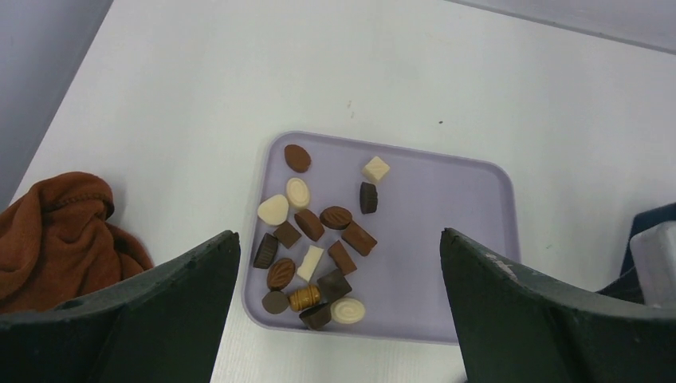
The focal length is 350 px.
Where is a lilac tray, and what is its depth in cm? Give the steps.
Pixel: (442, 191)
Opposite edges: (371, 337), (401, 149)
Apparent size = sqrt((401 - 371)^2 + (337 - 149)^2) = 190 px
Actual size: about 22.2 cm
Depth = focal length * actual size / apparent size = 350 * 22.2 / 190 = 40.9 cm
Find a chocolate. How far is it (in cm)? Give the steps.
Pixel: (358, 238)
Opposite edges: (346, 228), (370, 249)
Apparent size = sqrt((370 - 346)^2 + (249 - 228)^2) = 32 px
Actual size: about 3.5 cm
Depth = focal length * actual size / apparent size = 350 * 3.5 / 32 = 38.3 cm
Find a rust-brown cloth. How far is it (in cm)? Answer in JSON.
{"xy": [68, 254], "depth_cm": 28.4}
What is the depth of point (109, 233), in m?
0.31
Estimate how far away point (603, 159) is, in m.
0.49
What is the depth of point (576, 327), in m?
0.06
